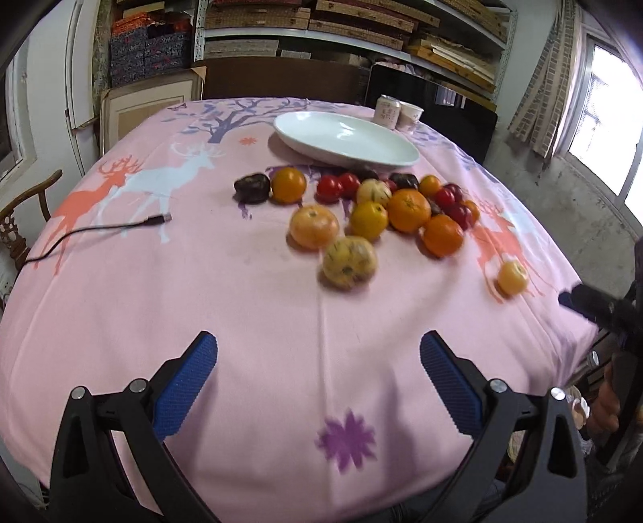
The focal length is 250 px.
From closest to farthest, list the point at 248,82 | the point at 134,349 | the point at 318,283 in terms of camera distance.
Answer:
the point at 134,349
the point at 318,283
the point at 248,82

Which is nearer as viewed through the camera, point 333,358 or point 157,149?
point 333,358

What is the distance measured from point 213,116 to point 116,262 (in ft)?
1.536

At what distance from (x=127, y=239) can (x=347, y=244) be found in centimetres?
20.5

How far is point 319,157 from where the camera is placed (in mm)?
312

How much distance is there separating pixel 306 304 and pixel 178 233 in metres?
0.138

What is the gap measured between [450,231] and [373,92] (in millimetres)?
1219

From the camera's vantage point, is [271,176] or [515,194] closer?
[271,176]

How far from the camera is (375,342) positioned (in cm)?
16.3

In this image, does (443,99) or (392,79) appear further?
(443,99)

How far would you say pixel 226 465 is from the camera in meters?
0.090

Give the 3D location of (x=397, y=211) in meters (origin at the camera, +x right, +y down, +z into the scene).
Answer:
(0.082, -0.056, 0.244)

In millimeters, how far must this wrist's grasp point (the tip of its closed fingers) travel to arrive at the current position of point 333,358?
34

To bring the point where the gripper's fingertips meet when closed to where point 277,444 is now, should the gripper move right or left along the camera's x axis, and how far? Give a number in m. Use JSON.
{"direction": "left", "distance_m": 0.021}

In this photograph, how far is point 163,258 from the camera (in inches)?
7.15

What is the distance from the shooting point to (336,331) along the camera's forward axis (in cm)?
16.6

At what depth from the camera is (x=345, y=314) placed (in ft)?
0.586

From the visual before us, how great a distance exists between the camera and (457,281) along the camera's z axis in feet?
0.717

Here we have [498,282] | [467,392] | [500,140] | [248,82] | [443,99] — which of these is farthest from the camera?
[500,140]

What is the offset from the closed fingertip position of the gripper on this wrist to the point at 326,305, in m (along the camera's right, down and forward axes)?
(0.007, -0.005, 0.051)

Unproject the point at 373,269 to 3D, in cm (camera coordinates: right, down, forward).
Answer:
(4.1, 0.3, 18.0)

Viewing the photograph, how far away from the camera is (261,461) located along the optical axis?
0.095 m

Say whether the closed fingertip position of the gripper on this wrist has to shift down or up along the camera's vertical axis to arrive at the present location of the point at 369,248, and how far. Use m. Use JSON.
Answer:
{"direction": "up", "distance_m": 0.047}

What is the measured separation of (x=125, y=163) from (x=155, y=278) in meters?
0.260

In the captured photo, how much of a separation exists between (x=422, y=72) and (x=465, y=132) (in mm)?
487

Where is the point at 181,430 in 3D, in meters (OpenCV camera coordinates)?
(-0.075, 0.090, 0.098)

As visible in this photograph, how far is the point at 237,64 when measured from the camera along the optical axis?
904mm
